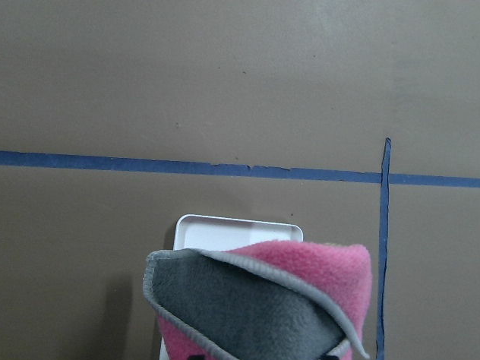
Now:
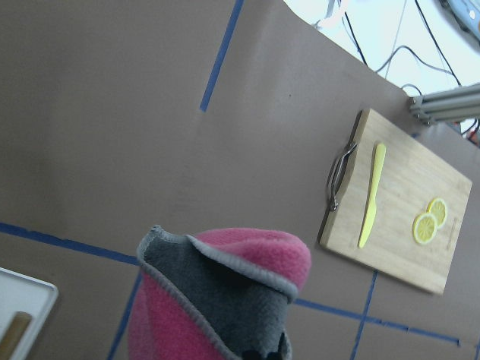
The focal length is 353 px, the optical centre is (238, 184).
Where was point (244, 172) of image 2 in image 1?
[459, 34]
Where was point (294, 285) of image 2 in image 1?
moved
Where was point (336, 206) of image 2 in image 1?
out of view
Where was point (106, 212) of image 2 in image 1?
[324, 123]
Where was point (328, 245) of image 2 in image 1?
out of view
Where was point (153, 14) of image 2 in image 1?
out of view
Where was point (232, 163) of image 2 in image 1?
[442, 25]
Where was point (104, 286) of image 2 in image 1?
[347, 216]
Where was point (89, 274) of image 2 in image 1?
[327, 205]
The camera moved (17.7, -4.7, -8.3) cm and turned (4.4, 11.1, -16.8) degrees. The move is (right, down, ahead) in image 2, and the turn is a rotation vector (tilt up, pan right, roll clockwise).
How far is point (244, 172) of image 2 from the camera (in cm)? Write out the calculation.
Match in image 1: (459, 34)
Lens distortion: small
Corrected for the turn = (459, 34) rotated by (-4.4, -11.1, 16.8) degrees = (395, 130)
Disparity in x = 395 − 244 = 151 px
Pixels from centre = 395 − 238 = 157 px
Depth = (focal length × move right − pixels from centre × move ahead) ÷ disparity = (353 × 17.7 − 157 × (-8.3)) ÷ 151 = (6248.1 − (-1303.1)) ÷ 151 = 7551.2 ÷ 151 = 50.0 cm
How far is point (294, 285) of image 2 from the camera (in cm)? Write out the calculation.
Match in image 1: it moved, so can't triangulate
Depth ≈ 16.5 cm
